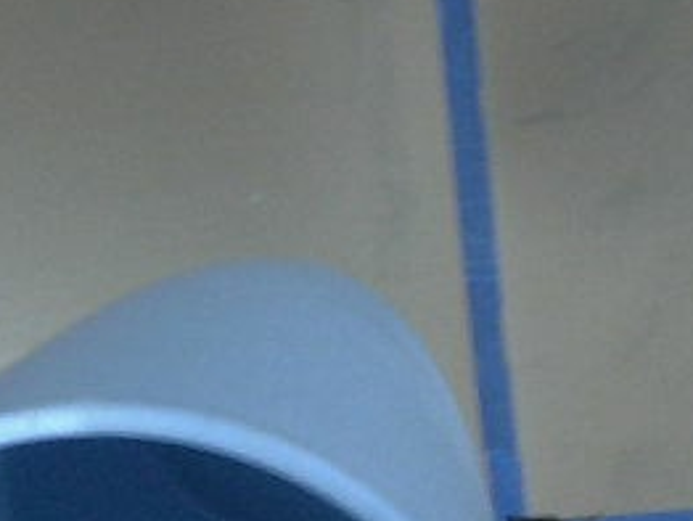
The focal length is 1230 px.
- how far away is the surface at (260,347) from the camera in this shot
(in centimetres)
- 17.2 cm
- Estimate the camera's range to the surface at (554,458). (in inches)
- 13.6 in
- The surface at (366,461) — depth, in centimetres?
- 13.5 cm
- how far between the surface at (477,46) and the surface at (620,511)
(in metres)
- 0.136 m
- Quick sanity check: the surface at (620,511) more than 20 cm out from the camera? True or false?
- True
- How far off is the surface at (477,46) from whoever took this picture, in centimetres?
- 32.3 cm
